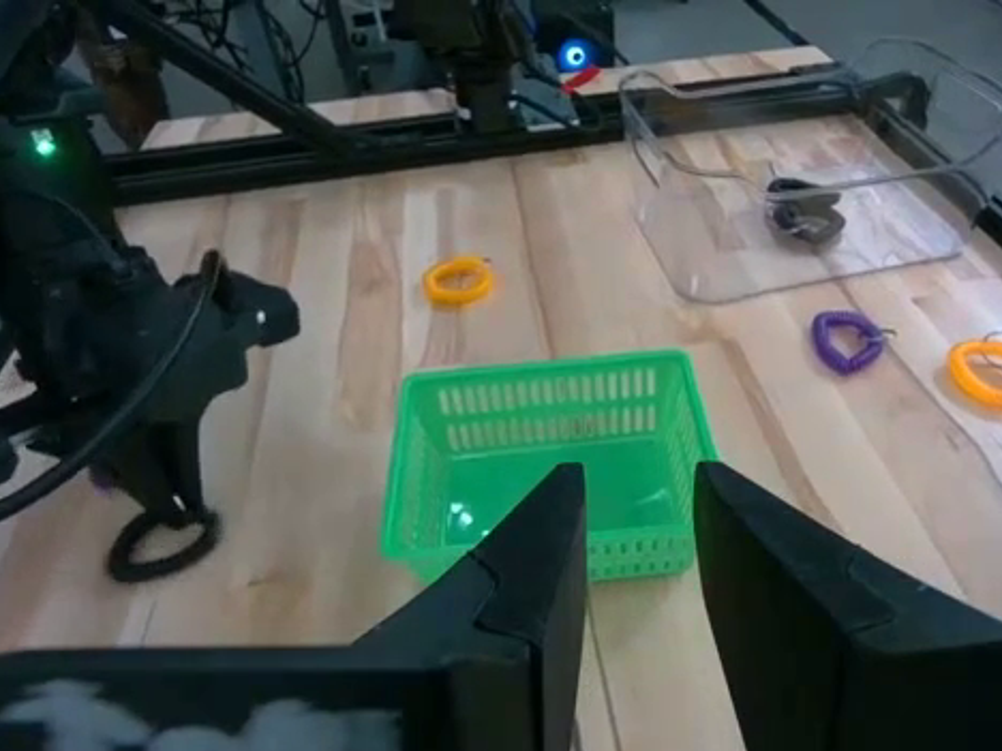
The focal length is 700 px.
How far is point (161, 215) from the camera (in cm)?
61.7
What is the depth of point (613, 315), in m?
0.487
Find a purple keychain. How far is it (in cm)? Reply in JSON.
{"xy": [831, 319], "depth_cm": 46.6}
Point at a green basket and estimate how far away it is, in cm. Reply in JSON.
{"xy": [602, 414], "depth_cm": 39.0}
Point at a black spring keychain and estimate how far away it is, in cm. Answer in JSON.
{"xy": [808, 217], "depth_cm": 45.4}
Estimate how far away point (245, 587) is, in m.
0.346
